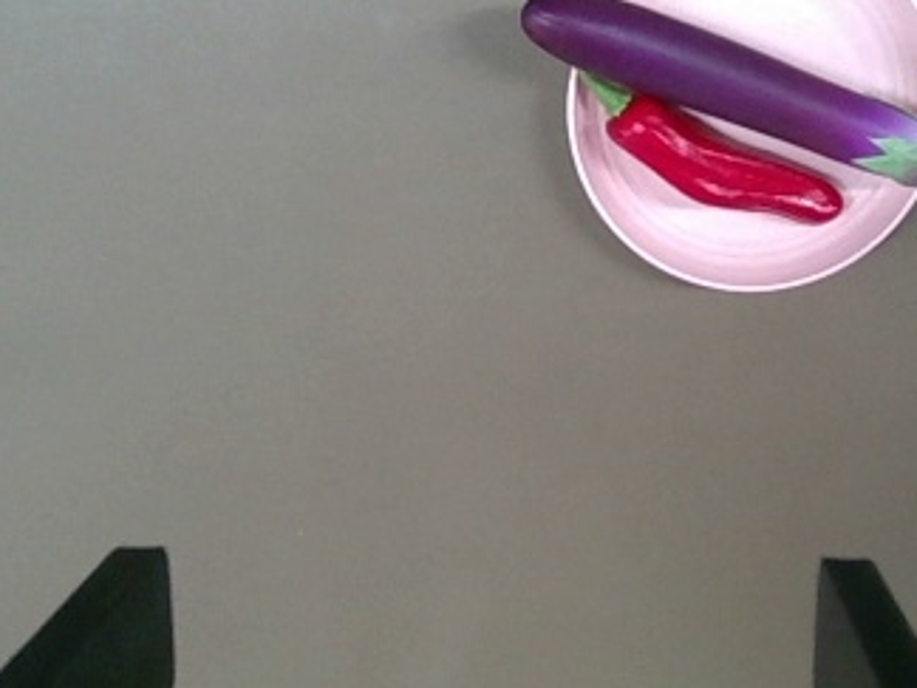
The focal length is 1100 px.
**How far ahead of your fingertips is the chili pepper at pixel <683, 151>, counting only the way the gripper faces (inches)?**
Looking down the gripper's axis, the fingertips are behind the chili pepper at pixel <683, 151> by 15.9 inches.

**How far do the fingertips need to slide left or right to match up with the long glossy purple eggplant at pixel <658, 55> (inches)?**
To line the gripper up with the long glossy purple eggplant at pixel <658, 55>, it needs to move 2.2 inches right.

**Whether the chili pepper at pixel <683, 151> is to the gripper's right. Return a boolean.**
true

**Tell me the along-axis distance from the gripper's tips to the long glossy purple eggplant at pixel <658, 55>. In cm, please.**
The approach depth from the fingertips to the long glossy purple eggplant at pixel <658, 55> is about 37.7 centimetres.

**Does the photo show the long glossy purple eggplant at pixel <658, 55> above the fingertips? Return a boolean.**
True.

